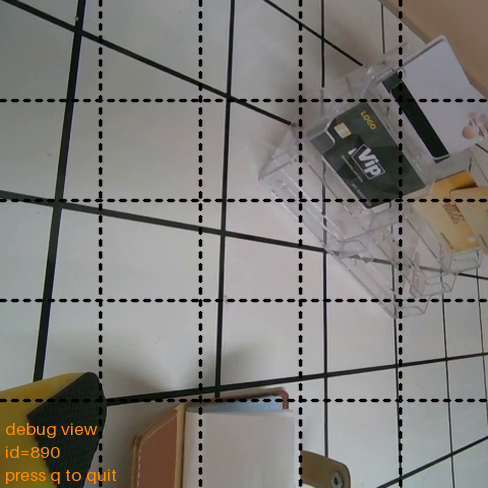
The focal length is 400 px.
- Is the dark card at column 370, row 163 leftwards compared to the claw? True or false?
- False.
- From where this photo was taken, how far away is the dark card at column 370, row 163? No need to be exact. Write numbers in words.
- Three hundred three millimetres.
